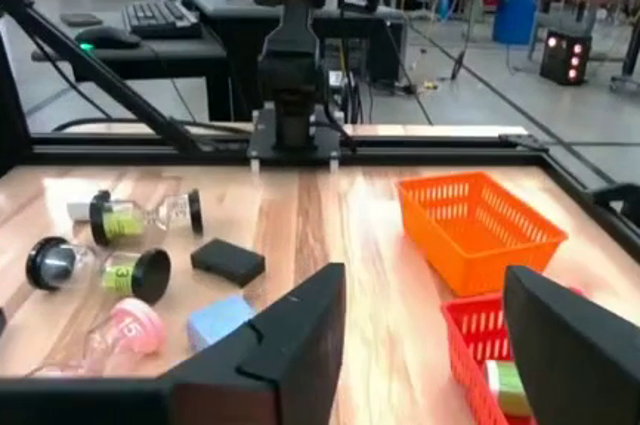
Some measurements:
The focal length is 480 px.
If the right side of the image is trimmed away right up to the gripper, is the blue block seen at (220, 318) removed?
No
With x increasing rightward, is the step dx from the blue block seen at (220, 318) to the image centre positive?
Yes
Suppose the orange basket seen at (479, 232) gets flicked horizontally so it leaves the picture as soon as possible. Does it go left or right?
Right
